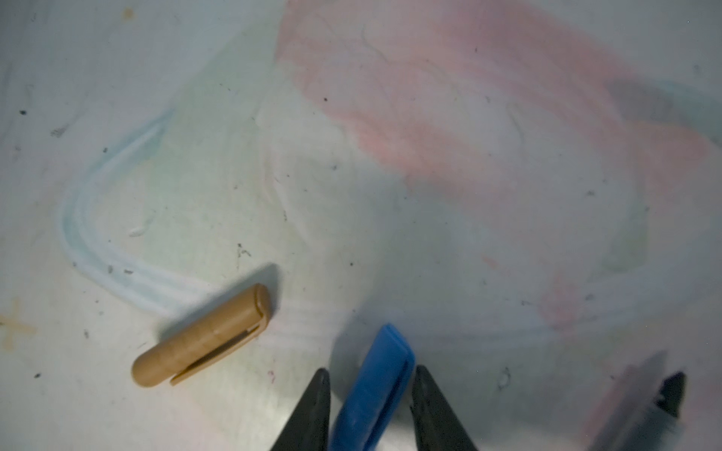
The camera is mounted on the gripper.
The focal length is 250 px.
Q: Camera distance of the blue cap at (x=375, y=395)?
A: About 8.6 cm
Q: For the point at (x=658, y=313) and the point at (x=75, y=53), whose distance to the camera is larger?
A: The point at (x=75, y=53)
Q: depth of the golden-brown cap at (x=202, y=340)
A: About 9.6 cm
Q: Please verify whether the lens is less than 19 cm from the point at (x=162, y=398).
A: Yep
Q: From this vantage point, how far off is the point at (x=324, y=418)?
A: About 8.2 cm
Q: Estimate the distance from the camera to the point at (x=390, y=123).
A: About 10.1 cm
